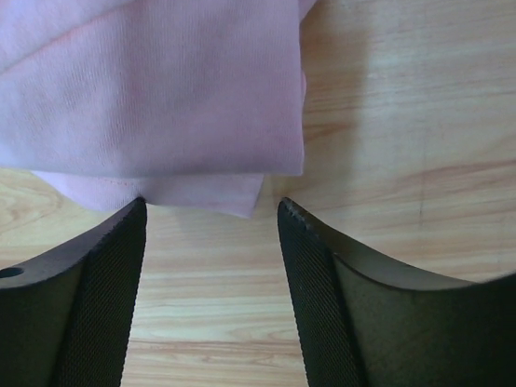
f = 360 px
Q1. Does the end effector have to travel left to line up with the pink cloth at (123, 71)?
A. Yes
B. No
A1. A.

